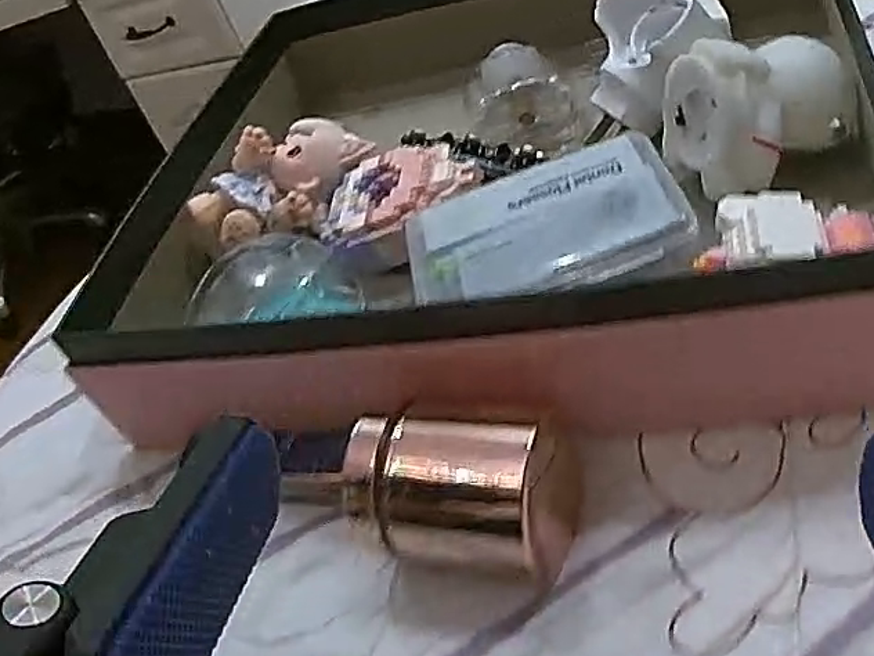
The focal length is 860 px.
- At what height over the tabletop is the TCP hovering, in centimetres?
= 9.3
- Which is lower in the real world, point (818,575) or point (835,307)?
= point (818,575)
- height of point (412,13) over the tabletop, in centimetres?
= 3.7
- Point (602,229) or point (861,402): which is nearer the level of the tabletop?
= point (861,402)
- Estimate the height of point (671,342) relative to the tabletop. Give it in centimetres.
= 3.8
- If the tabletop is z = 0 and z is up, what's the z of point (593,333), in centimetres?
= 4.4
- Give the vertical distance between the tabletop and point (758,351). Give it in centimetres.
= 3.1
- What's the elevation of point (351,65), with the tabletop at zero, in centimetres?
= 1.9
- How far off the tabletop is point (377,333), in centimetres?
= 5.0
